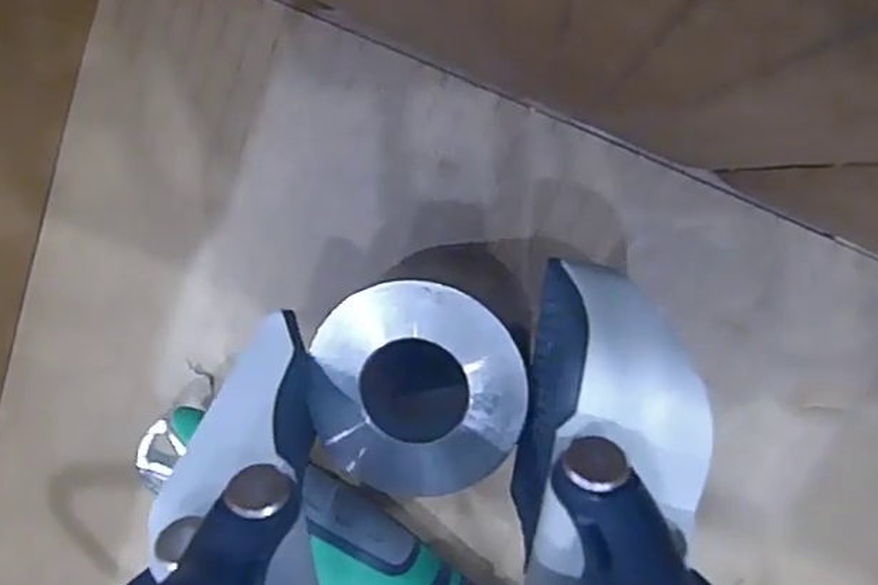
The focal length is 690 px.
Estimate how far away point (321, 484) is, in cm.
16.7
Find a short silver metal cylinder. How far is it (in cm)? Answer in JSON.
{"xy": [485, 385], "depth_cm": 10.9}
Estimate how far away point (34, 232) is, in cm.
18.1
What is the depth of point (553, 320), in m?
0.110
